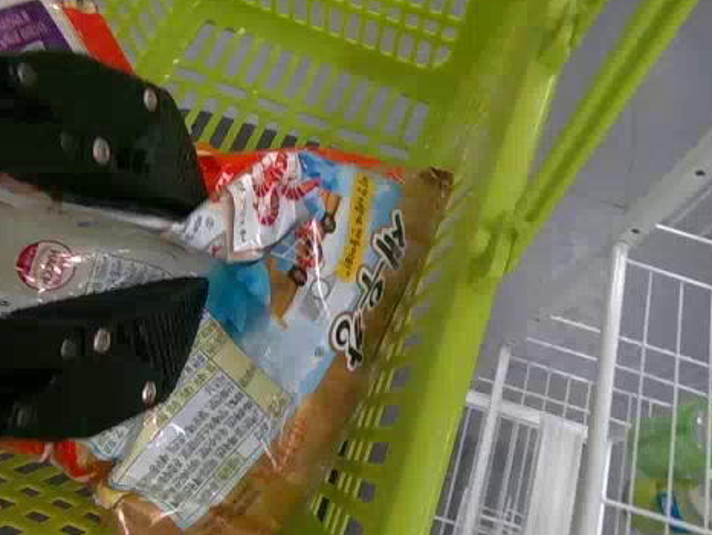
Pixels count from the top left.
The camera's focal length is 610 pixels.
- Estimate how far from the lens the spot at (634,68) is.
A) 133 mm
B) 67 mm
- A
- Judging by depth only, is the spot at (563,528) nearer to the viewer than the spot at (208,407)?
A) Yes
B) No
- B
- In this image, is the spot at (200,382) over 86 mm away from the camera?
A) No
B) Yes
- B
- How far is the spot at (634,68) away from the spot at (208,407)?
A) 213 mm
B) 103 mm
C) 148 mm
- C
